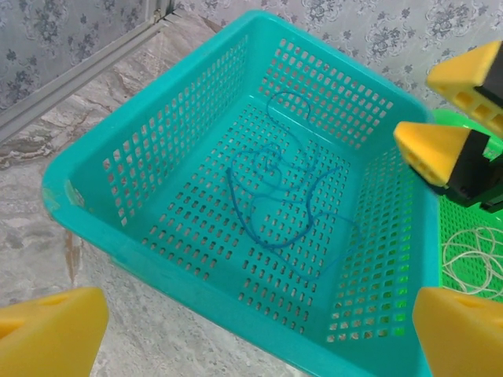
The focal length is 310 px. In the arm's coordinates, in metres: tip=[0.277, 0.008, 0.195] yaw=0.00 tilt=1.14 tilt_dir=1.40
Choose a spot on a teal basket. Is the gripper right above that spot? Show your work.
Teal basket: at (138, 188)
Spot straight below the gripper: (174, 376)
Error right in the image ≈ -0.058 m
Error up in the image ≈ 0.132 m
Image right, in the arm's axes = (cos(yaw), sin(yaw)) = (cos(0.00), sin(0.00)) = (1.000, 0.000)
Image up, in the arm's axes = (-sin(yaw), cos(yaw)) = (0.000, 1.000)
Move = error right × image right + error up × image up = -0.058 × (1.000, 0.000) + 0.132 × (0.000, 1.000) = (-0.058, 0.132) m
Goal = tip + move = (0.277, 0.008) + (-0.058, 0.132) = (0.219, 0.140) m
Length of the move = √((-0.058)² + 0.132²) = 0.144 m
Lined up (within 0.02 m)? 0.144 ≥ 0.02, so no
